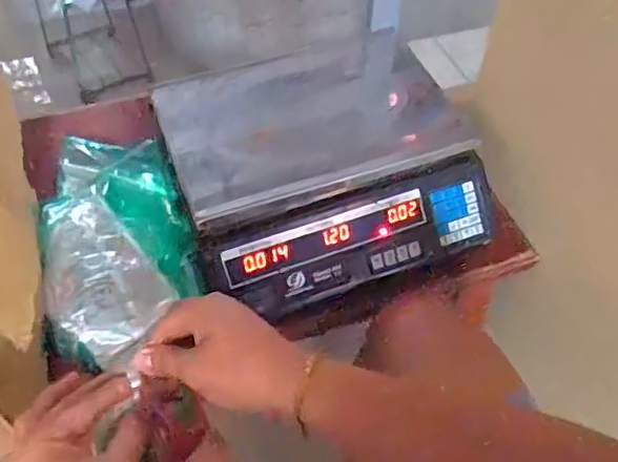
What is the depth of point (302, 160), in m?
0.66
